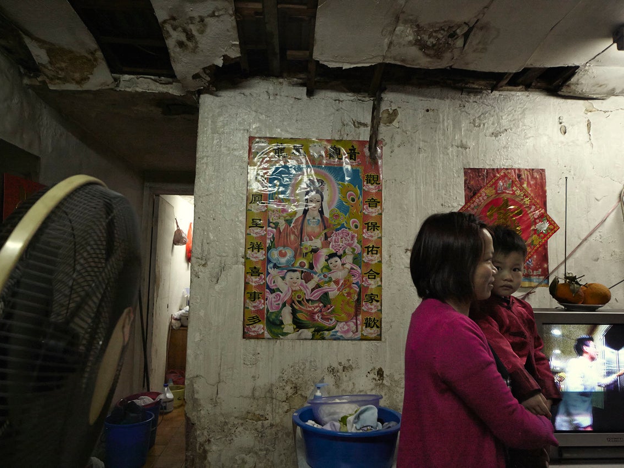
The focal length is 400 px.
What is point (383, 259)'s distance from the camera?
2379mm

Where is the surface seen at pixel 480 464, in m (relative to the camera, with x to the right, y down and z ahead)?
(0.45, 0.62, 1.08)

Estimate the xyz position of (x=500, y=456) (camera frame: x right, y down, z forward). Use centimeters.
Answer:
(53, 62, 112)

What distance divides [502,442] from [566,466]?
1.13m

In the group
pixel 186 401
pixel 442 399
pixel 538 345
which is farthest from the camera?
pixel 186 401

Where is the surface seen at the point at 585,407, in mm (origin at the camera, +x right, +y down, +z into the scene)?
(1318, 834, 1933)

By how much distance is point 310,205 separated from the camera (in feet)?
7.81

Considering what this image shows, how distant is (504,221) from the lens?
2.44m

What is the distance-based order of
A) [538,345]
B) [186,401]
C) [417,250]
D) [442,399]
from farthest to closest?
1. [186,401]
2. [538,345]
3. [417,250]
4. [442,399]

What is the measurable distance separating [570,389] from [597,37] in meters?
1.75

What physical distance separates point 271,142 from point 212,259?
0.77 metres

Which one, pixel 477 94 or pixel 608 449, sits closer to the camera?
pixel 608 449

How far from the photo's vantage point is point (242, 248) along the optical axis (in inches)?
91.9

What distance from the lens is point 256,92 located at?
2.43 meters

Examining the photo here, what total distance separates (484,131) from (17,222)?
2520mm

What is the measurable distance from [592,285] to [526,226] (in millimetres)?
475

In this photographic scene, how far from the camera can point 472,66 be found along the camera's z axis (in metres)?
2.23

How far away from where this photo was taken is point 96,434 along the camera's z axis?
70cm

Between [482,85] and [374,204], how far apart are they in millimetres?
1012

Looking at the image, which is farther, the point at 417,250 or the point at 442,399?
the point at 417,250

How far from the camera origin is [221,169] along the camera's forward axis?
2.37m

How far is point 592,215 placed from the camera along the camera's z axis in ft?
8.14

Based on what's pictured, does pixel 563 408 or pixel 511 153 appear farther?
pixel 511 153
